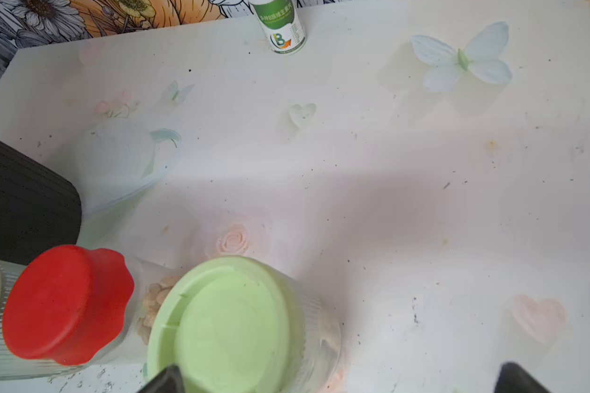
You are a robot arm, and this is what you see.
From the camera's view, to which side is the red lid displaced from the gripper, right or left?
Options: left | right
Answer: left
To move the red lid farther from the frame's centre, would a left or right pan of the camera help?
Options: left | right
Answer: right
